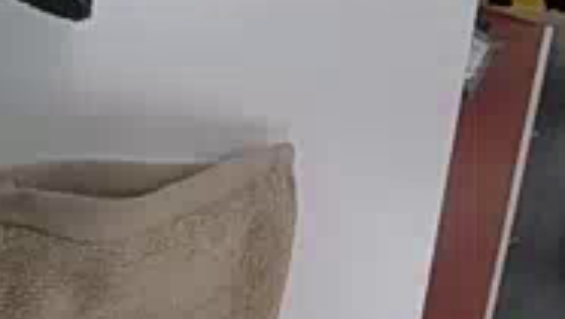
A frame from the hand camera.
1. For the log: distance between the point at (x=560, y=302) and the point at (x=478, y=141)?
A) 414.8 cm
B) 105.9 cm
C) 209.6 cm
C
2. For the log: distance between the point at (x=147, y=53) and the point at (x=484, y=159)?
A) 516.8 cm
B) 125.1 cm
C) 254.3 cm
C
3. For the log: distance between the point at (x=208, y=16) and the point at (x=25, y=31)?
A) 7.7 cm
B) 16.6 cm
A
4. What depth would a depth sensor at the camera report for the point at (x=208, y=16)?
A) 63.1 cm
B) 42.0 cm
C) 27.9 cm
D) 18.5 cm
C
5. Figure out whether the point at (x=83, y=259) or the point at (x=560, y=302) is nearer the camera.
A) the point at (x=83, y=259)
B) the point at (x=560, y=302)
A
